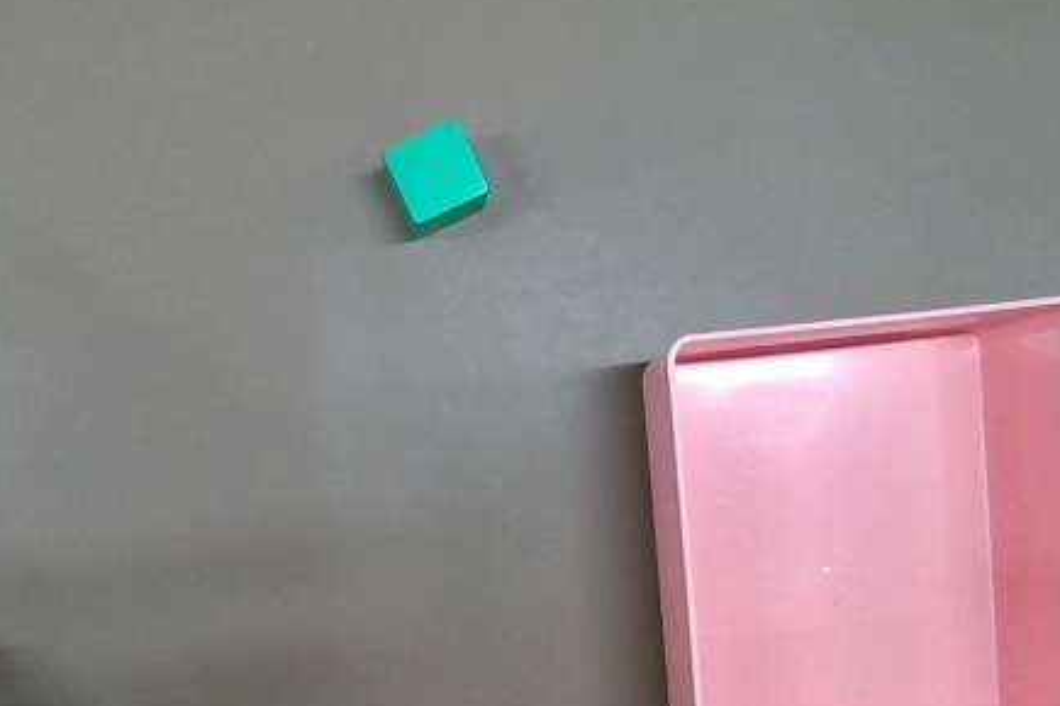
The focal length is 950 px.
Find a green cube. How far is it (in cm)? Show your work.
Position in the image: (434, 171)
Edges: (417, 136), (456, 220)
Size in pixels = √((456 - 417)² + (220 - 136)²) = 93 px
Actual size ≈ 5.4 cm
Distance from the camera = focal length · actual size / size in pixels = 950 · 5.4 / 93 = 55.2 cm
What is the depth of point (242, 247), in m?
0.61
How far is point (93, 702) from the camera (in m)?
0.64
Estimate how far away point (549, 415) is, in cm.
62.0
